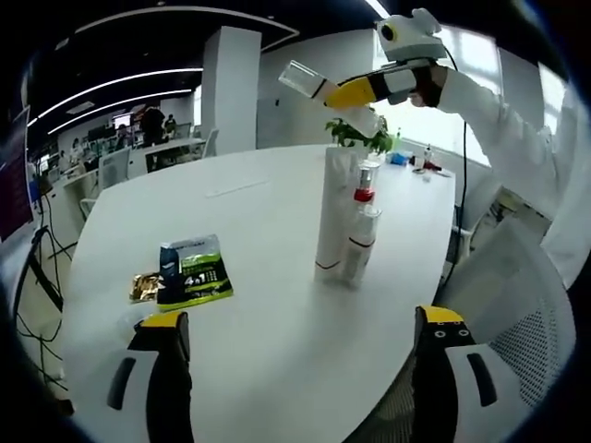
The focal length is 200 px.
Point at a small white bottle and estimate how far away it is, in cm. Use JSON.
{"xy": [364, 225], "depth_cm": 21.6}
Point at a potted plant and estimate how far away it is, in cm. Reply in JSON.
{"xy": [345, 136], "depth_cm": 100.8}
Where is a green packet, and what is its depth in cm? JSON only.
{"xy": [194, 276], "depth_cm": 26.3}
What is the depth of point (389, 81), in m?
0.139
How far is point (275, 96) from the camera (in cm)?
311.6
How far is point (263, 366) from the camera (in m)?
0.163
